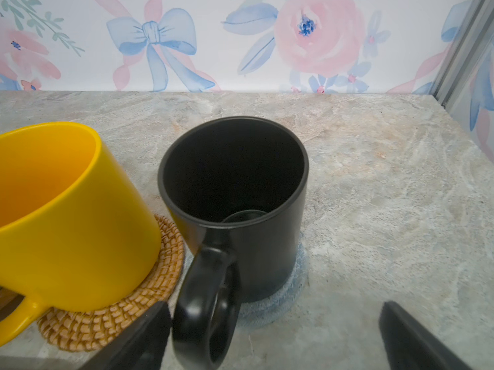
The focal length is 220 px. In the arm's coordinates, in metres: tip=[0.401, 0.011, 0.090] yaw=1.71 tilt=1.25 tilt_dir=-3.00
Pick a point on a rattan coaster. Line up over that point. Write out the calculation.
Rattan coaster: at (74, 331)
Spot straight below the gripper: (272, 353)
Error right in the image ≈ -0.138 m
Error up in the image ≈ 0.012 m
Image right, in the arm's axes = (cos(yaw), sin(yaw)) = (cos(1.71), sin(1.71)) = (-0.139, 0.990)
Image up, in the arm's axes = (-sin(yaw), cos(yaw)) = (-0.990, -0.139)
Move = error right × image right + error up × image up = -0.138 × (-0.139, 0.990) + 0.012 × (-0.990, -0.139) = (0.007, -0.138) m
New position = tip + move = (0.401, 0.011) + (0.007, -0.138) = (0.408, -0.127) m
Length of the move = √(0.007² + (-0.138)²) = 0.138 m
Lined up to begin with (within 0.02 m)? 0.138 ≥ 0.02, so no
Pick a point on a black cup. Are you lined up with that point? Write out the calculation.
Black cup: at (233, 169)
Spot straight below the gripper: (272, 353)
Error right in the image ≈ -0.030 m
Error up in the image ≈ 0.100 m
Image right, in the arm's axes = (cos(yaw), sin(yaw)) = (cos(1.71), sin(1.71)) = (-0.139, 0.990)
Image up, in the arm's axes = (-sin(yaw), cos(yaw)) = (-0.990, -0.139)
Move = error right × image right + error up × image up = -0.030 × (-0.139, 0.990) + 0.100 × (-0.990, -0.139) = (-0.095, -0.044) m
New position = tip + move = (0.401, 0.011) + (-0.095, -0.044) = (0.306, -0.033) m
Length of the move = √((-0.095)² + (-0.044)²) = 0.105 m
Lined up (within 0.02 m)? 0.105 ≥ 0.02, so no
